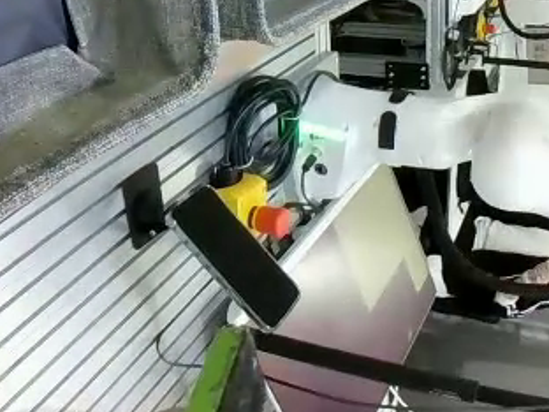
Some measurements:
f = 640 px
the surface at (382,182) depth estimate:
124.9 cm
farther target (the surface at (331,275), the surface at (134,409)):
the surface at (331,275)
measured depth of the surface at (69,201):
58.4 cm
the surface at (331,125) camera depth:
93.7 cm
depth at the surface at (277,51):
90.9 cm
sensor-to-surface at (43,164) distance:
27.5 cm
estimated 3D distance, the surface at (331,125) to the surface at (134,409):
48.9 cm
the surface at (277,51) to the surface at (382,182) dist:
43.8 cm
